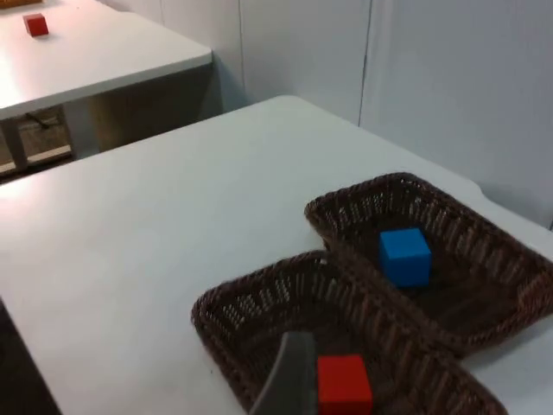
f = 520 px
- Suppose a depth sensor read the blue cube at x=406, y=257 as exactly as far away as the red cube at x=35, y=22, and the reading for the red cube at x=35, y=22 was accurate. Was the reading for the blue cube at x=406, y=257 too high or too low?
- Too high.
- Suppose the lens faces north horizontally: is the blue cube at x=406, y=257 more to the east or west of the image centre?
- East.
- With the camera turned upside down around its lens axis, which side of the red cube at x=35, y=22 would the blue cube at x=406, y=257 be on, right or left?
- Left.
- To crop the red cube at x=35, y=22 out of the photo while keeping the blue cube at x=406, y=257, which edge should you trim from: bottom or top?
- Top.
- In a camera frame with z pointing forward, is the z-offset from the red cube at x=35, y=22 to the blue cube at x=406, y=257 negative or positive?
- Negative.
